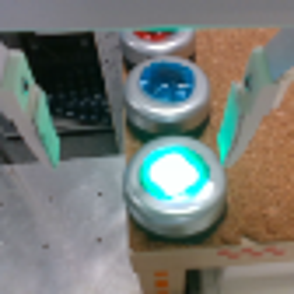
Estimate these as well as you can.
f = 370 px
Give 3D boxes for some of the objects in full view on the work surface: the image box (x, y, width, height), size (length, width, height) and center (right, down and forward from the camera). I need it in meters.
1. round silver push light: [122, 136, 102, 102]; [0.064, 0.064, 0.040]; [0.018, 0.029, 0.249] m
2. round silver push light: [126, 56, 84, 77]; [0.063, 0.061, 0.044]; [0.018, -0.036, 0.295] m

